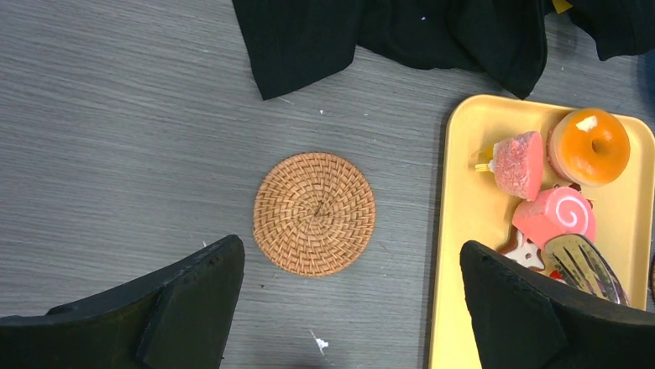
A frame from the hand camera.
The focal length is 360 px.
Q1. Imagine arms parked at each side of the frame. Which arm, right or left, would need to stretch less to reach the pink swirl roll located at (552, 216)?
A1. Right

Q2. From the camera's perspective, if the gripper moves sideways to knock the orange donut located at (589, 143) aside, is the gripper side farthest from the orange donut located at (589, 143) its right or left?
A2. Left

